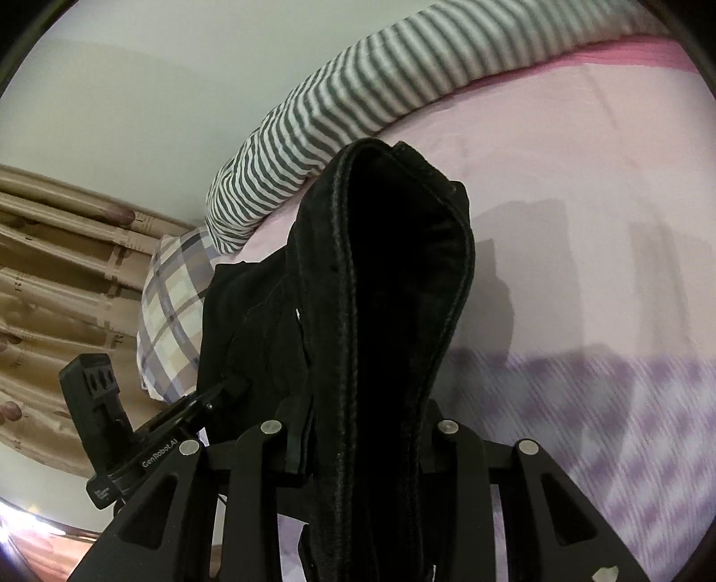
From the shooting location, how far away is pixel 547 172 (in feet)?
0.445

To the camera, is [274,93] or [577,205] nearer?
[577,205]

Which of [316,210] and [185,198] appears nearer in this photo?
[316,210]

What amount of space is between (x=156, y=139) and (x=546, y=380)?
0.791 m

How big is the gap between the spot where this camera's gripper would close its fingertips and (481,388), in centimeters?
7.3

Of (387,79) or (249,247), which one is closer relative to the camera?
(387,79)

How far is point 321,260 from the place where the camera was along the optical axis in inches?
3.05

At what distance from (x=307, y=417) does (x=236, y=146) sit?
24.76 inches

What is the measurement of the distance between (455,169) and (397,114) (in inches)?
4.20

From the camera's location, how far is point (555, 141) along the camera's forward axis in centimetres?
13.2

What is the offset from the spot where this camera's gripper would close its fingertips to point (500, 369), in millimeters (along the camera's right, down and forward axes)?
(80, 1, 9)

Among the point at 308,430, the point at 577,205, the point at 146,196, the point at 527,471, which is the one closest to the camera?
the point at 527,471

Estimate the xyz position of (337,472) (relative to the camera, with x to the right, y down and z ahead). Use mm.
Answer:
(-5, 44, 62)

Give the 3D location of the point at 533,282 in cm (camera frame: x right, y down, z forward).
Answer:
(10.1, -1.2, 13.5)

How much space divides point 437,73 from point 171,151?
2.116 ft

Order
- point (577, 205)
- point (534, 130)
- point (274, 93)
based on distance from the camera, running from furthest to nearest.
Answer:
point (274, 93) → point (534, 130) → point (577, 205)

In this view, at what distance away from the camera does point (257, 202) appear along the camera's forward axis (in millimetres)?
362

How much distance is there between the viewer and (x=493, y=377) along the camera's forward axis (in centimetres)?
14.0

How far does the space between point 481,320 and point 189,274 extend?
0.689 metres

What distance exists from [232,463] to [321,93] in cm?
31.0

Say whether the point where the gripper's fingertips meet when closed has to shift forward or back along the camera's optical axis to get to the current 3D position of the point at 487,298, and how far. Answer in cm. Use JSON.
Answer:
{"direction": "forward", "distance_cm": 2.6}

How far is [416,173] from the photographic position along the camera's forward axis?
0.080m

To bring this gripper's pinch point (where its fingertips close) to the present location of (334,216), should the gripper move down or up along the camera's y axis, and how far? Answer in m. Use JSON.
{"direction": "up", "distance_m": 0.060}

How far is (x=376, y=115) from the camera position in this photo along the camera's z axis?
23.5 cm

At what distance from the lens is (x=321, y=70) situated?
26.1cm

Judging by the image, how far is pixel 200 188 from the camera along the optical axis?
0.661 m

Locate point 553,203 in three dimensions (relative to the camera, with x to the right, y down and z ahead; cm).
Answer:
(12.2, -6.3, 13.2)
